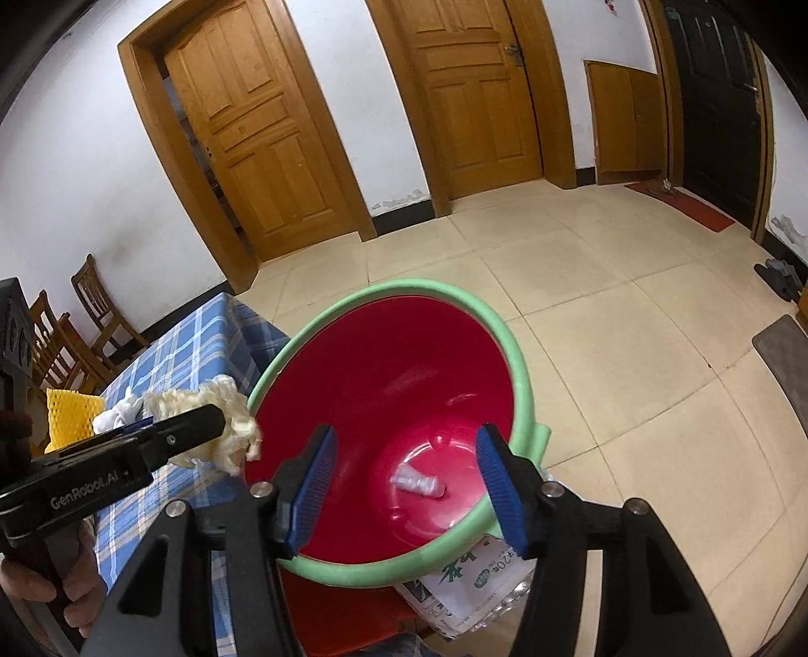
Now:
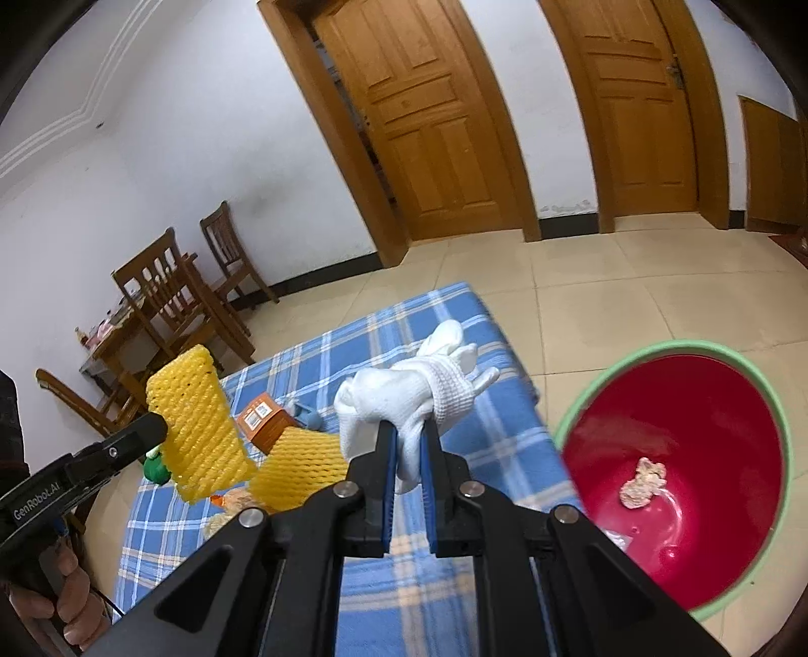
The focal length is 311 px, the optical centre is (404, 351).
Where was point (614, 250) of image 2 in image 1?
[449, 231]
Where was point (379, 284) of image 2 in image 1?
hidden
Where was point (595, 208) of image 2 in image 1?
[427, 196]
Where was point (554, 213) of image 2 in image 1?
[387, 208]
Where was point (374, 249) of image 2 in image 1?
[224, 278]
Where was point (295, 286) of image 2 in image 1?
[163, 328]
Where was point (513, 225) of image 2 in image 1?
[351, 228]
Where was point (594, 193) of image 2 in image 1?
[425, 182]
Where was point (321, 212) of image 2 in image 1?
[174, 250]
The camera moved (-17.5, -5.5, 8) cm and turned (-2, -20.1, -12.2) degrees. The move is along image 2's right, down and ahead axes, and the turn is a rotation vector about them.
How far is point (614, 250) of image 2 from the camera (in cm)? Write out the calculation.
In image 1: (449, 231)
Lens distortion: too large to triangulate
Estimated depth ≈ 122.1 cm
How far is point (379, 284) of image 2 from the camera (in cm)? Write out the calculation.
In image 1: hidden, so can't triangulate
Estimated depth ≈ 181.5 cm
